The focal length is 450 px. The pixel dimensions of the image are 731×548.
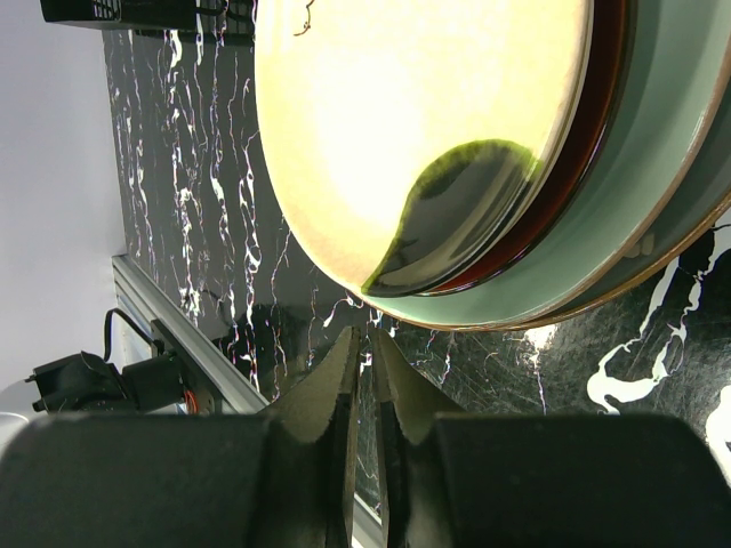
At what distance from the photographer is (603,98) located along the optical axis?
10.7 cm

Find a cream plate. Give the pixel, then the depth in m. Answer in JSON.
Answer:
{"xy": [400, 113], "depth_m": 0.154}

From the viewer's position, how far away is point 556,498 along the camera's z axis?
0.099 feet

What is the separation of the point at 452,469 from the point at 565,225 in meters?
0.10

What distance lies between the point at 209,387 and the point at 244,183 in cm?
25.5

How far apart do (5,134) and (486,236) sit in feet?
2.38

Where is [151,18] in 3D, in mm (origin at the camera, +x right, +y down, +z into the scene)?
(-151, -180, 305)

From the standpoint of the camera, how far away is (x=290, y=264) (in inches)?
13.13

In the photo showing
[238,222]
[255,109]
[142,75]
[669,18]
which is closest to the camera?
[669,18]

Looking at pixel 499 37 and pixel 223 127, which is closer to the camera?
pixel 499 37

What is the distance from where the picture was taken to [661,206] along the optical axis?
110 mm

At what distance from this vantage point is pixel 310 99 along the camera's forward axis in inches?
7.45

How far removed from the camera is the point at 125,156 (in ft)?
1.93

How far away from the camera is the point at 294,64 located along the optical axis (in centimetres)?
19.0

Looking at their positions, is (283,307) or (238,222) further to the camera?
(238,222)

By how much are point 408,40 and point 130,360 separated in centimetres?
80.5

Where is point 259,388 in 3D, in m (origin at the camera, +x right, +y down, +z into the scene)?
(-0.103, 0.103, 0.418)

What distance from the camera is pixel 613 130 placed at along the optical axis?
11.0cm
